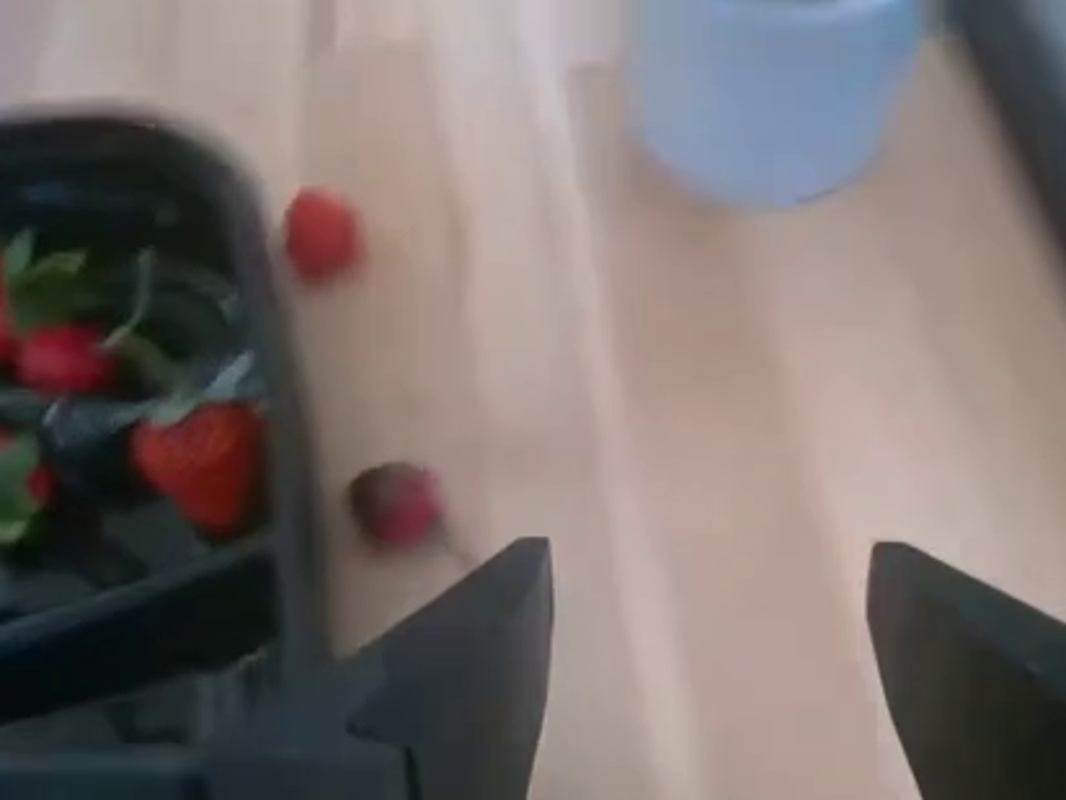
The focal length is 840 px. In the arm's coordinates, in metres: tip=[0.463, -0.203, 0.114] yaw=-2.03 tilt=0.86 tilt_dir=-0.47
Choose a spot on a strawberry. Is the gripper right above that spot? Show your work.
Strawberry: at (197, 452)
Where the gripper would land: (662, 756)
Offset right in the image ≈ -0.122 m
Offset up in the image ≈ 0.068 m
Image right, in the arm's axes = (cos(yaw), sin(yaw)) = (cos(-2.03), sin(-2.03)) = (-0.443, -0.896)
Image up, in the arm's axes = (-sin(yaw), cos(yaw)) = (0.896, -0.443)
Move = offset right × image right + offset up × image up = -0.122 × (-0.443, -0.896) + 0.068 × (0.896, -0.443) = (0.115, 0.079) m
Target = tip + move = (0.463, -0.203) + (0.115, 0.079) = (0.578, -0.124) m
Distance to move = √(0.115² + 0.079²) = 0.140 m
Lined up (within 0.02 m)? 0.140 ≥ 0.02, so no
